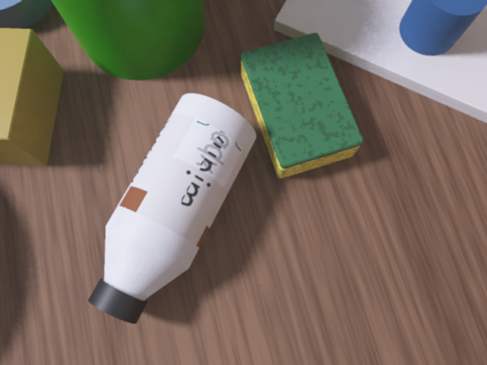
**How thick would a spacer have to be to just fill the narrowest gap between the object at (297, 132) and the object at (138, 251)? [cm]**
roughly 0.9 cm

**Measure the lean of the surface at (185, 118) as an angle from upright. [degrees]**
roughly 65 deg

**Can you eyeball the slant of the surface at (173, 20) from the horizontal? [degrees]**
roughly 90 deg

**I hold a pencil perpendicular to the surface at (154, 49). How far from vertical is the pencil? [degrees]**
roughly 89 deg

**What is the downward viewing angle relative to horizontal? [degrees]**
roughly 74 deg

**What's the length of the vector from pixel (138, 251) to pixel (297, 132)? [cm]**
roughly 12.0 cm

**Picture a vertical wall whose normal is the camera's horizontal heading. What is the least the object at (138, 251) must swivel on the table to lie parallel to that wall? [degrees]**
roughly 64 deg

